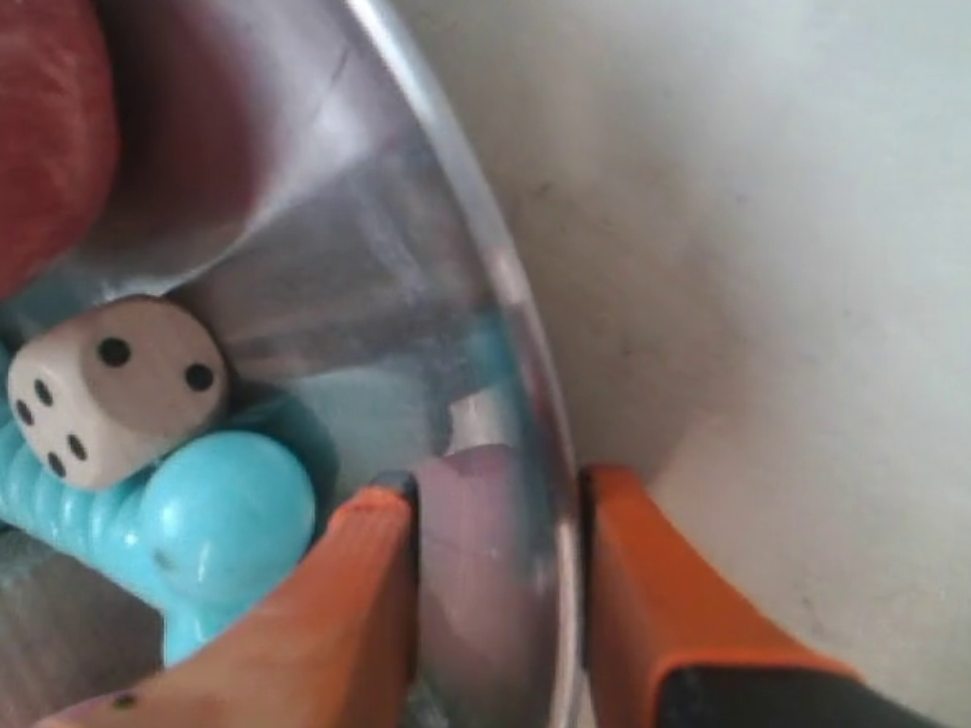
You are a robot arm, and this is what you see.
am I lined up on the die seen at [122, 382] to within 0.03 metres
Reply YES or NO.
NO.
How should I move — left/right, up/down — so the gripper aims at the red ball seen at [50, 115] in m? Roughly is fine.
0.06 metres to the left / 0.06 metres up.
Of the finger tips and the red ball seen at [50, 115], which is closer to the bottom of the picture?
The finger tips.
